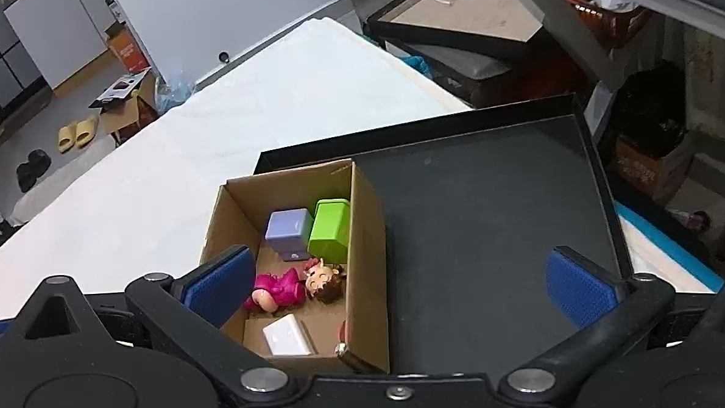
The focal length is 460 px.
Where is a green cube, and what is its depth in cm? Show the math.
Location: (329, 231)
Opposite edges: (327, 262), (330, 199)
Size in pixels = √((330 - 327)² + (262 - 199)²) = 63 px
Physical size ≈ 6.5 cm
Depth = focal length · physical size / size in pixels = 460 · 6.5 / 63 = 47.5 cm
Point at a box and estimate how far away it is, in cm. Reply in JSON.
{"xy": [248, 200], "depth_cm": 47.6}
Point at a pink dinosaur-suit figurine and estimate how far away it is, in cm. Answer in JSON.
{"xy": [272, 291], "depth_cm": 42.5}
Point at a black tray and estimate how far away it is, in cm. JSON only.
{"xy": [482, 193], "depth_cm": 49.1}
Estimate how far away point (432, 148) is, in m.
0.56
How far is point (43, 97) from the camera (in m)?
2.44
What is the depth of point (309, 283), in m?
0.43
